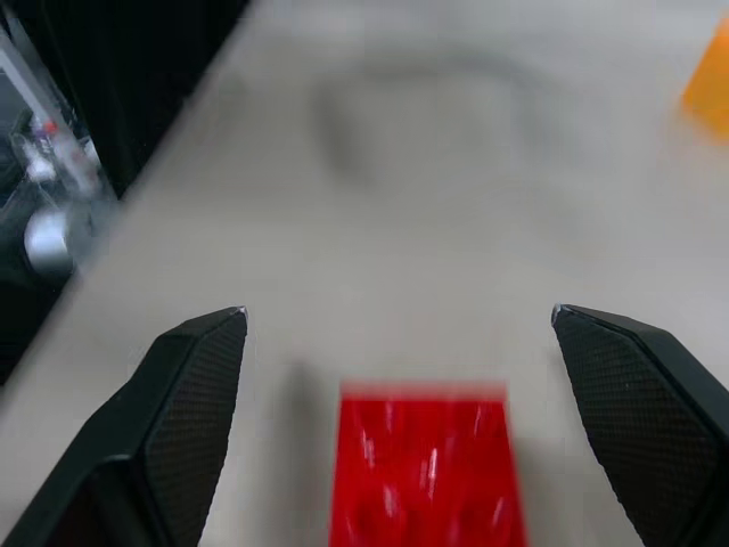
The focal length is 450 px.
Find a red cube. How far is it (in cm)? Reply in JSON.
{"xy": [428, 468], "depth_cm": 8.4}
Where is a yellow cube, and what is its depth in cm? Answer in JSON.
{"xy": [710, 67], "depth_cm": 18.0}
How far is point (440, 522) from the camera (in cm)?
7.8
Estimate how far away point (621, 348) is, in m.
0.076
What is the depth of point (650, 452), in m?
0.069
